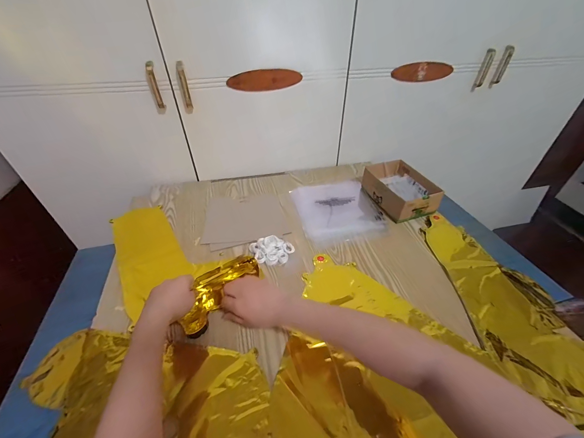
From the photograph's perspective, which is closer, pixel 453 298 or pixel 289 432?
pixel 289 432

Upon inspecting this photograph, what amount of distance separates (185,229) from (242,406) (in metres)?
0.408

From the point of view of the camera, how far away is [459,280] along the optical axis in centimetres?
52.7

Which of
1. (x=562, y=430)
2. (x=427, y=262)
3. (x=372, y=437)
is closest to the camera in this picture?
(x=562, y=430)

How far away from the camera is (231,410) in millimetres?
360

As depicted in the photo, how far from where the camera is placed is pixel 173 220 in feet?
2.138

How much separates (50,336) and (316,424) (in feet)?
1.575

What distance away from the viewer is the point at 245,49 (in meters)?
0.663

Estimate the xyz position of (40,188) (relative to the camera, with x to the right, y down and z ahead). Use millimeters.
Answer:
(-727, -87, 744)

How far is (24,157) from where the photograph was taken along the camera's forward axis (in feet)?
2.258

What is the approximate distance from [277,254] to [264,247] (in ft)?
0.107

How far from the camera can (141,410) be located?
0.251 m

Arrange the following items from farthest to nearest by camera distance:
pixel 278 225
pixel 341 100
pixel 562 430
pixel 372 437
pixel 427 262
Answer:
pixel 341 100, pixel 278 225, pixel 427 262, pixel 372 437, pixel 562 430

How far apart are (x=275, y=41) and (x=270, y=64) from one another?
2.16 inches

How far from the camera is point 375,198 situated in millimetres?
716

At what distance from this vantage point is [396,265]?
55.1cm

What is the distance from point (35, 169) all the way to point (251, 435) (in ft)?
2.853

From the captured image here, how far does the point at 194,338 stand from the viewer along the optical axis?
43.4 centimetres

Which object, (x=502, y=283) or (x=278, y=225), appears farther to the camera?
(x=278, y=225)

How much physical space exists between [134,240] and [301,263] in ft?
1.246

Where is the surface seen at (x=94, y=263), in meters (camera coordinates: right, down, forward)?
(-0.432, 0.097, 0.563)

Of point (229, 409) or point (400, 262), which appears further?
point (400, 262)

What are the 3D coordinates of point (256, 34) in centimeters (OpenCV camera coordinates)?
(-8.8, -46.2, 64.4)
